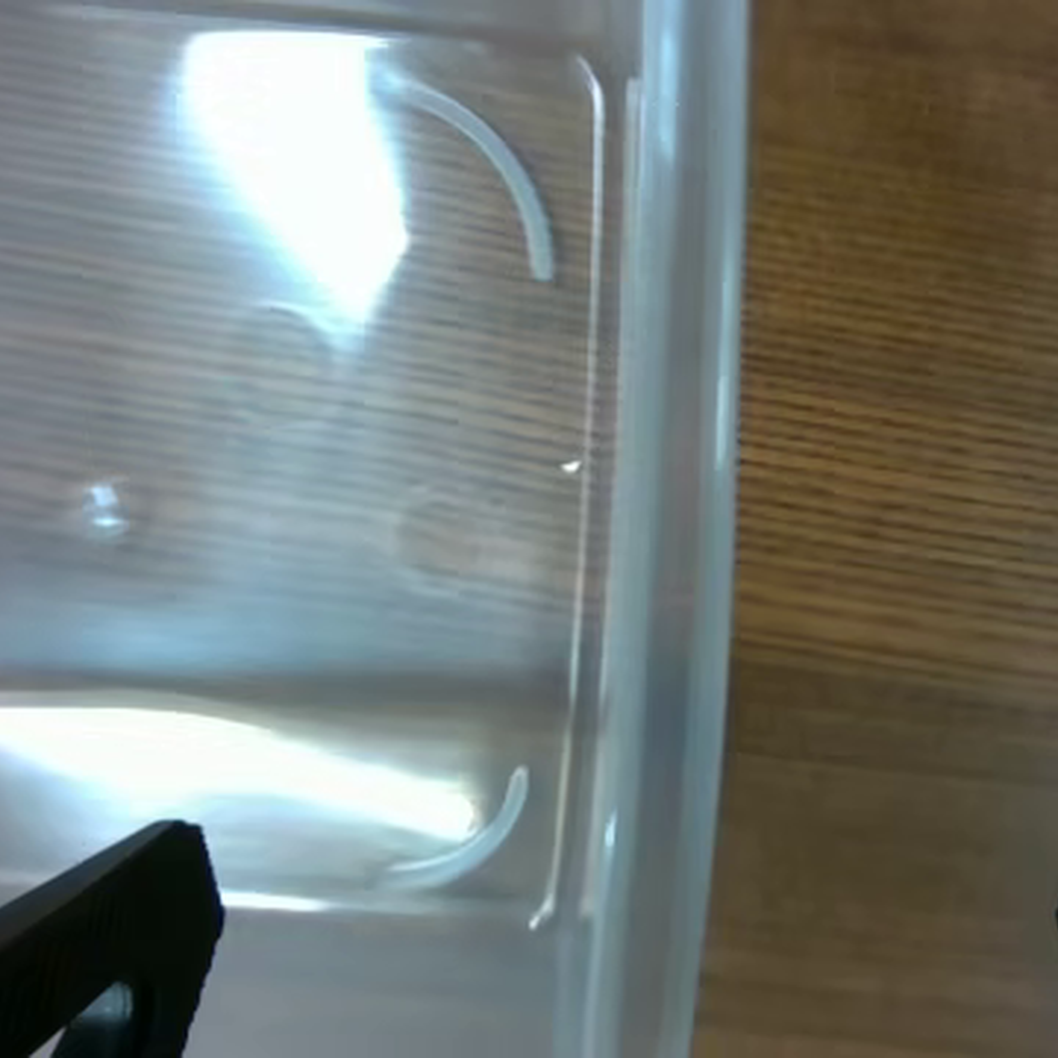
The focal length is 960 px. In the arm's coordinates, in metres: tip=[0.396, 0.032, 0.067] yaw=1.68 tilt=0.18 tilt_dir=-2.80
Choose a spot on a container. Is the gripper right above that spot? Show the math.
Container: pixel (224, 289)
Where the gripper would land: (665, 597)
Offset right in the picture ≈ -0.075 m
Offset up in the picture ≈ 0.053 m
Picture right, in the arm's axes = (cos(yaw), sin(yaw)) = (cos(1.68), sin(1.68)) = (-0.109, 0.994)
Picture up, in the arm's axes = (-sin(yaw), cos(yaw)) = (-0.994, -0.109)
Move = offset right · picture right + offset up · picture up = -0.075 · (-0.109, 0.994) + 0.053 · (-0.994, -0.109) = (-0.045, -0.080) m
Goal = tip + move = (0.396, 0.032) + (-0.045, -0.080) = (0.351, -0.048) m
Length of the move = √((-0.045)² + (-0.080)²) = 0.092 m
Lined up (within 0.02 m)? 0.092 ≥ 0.02, so no
